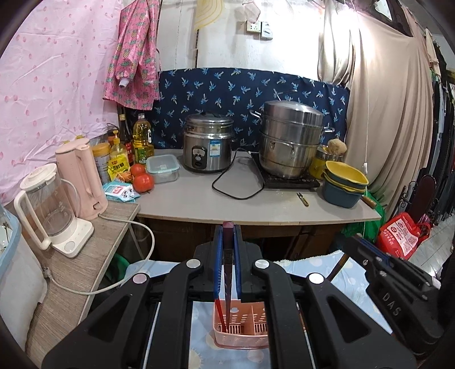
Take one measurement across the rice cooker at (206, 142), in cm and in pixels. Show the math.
Actual size ≈ 21.9 cm
Edges: (184, 142), (231, 144)
Apparent size = √((231 − 184)² + (144 − 142)²) = 47 px
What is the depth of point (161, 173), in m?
0.69
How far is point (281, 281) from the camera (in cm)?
6.2
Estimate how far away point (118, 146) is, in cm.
65.4
